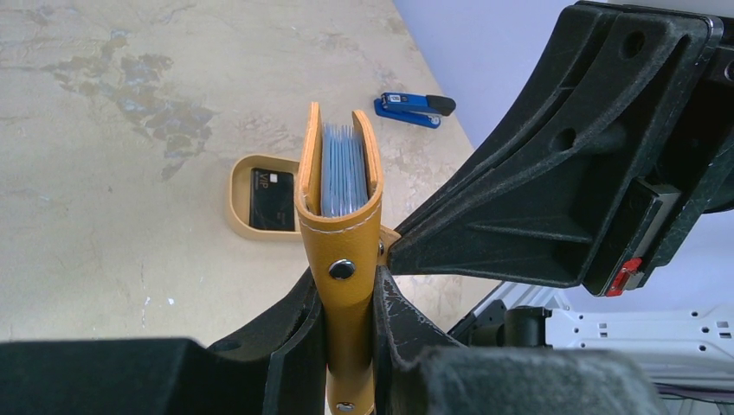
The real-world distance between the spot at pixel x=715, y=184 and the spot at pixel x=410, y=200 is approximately 0.52 m.
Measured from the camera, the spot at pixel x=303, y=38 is 0.62 m away.
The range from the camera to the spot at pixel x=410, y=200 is 0.64 m.
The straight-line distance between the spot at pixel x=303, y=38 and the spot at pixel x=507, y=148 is 0.57 m.
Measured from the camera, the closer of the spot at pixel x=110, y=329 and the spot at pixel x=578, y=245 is the spot at pixel x=578, y=245.
